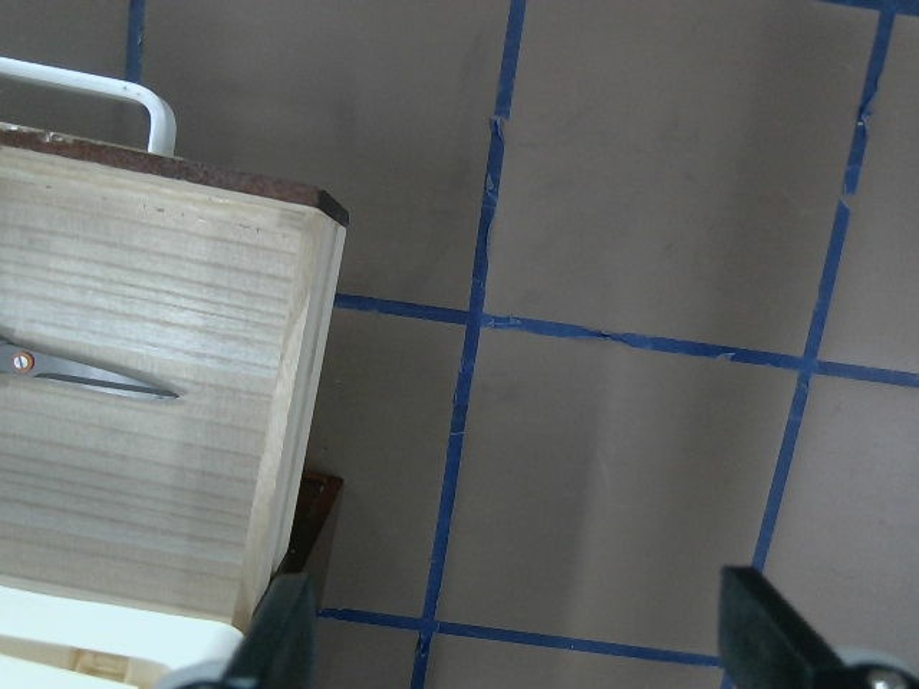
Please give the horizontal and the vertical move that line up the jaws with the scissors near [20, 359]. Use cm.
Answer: 24.4 centimetres left, 2.9 centimetres up
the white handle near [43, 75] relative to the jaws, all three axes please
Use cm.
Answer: 20.6 centimetres left, 16.5 centimetres up, 16.5 centimetres forward
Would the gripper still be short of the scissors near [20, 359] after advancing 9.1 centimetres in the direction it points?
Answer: Yep
